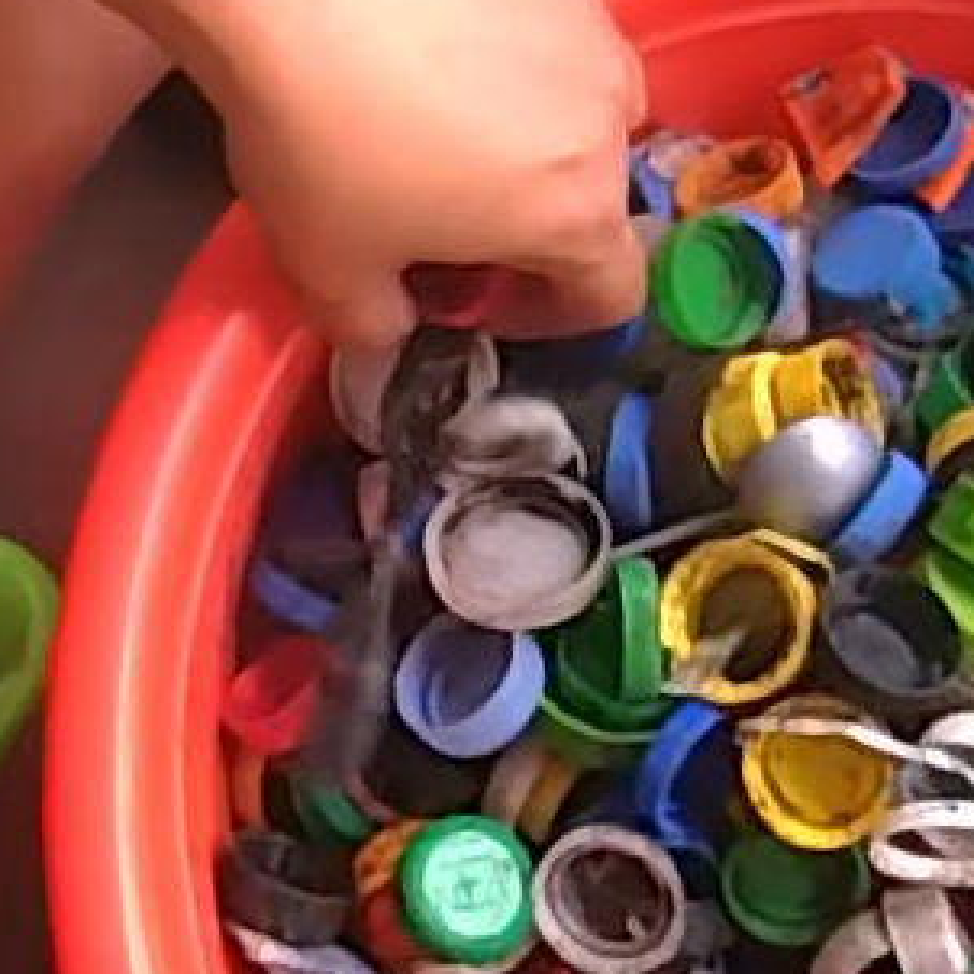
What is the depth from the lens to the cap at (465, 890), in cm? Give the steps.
Edge pixels: (468, 814), (468, 965)
True size parallel to the image plane ≈ 3.3 cm
Size in pixels = 965 - 814 = 151 px
Focal length ≈ 1850 px
Distance from the camera = focal length × true size / size in pixels = 1850 × 3.3 / 151 = 40.4 cm
